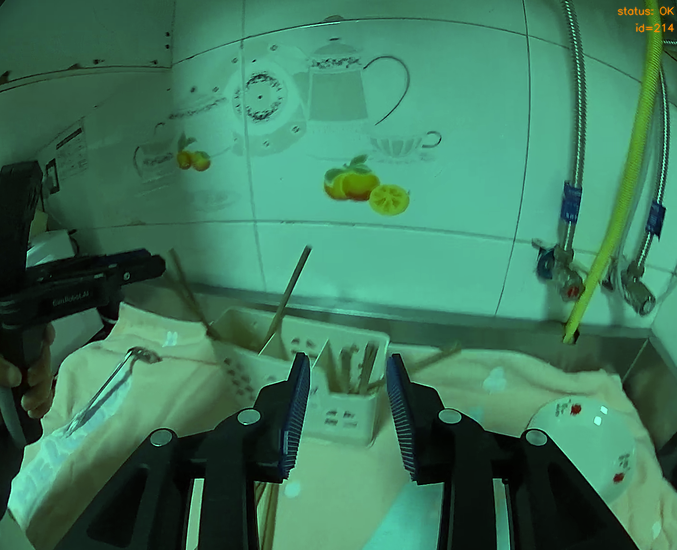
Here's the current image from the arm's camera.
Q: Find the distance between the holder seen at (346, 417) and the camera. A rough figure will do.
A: around 29 cm
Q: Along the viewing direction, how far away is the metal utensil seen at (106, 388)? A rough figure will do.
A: around 37 cm
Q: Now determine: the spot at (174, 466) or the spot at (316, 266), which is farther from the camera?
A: the spot at (316, 266)
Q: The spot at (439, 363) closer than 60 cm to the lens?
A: yes
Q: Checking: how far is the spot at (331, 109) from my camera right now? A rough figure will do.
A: around 29 cm
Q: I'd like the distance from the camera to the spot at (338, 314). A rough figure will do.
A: around 39 cm
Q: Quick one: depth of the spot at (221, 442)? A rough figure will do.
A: around 6 cm
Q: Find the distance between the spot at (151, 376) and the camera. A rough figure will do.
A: around 41 cm
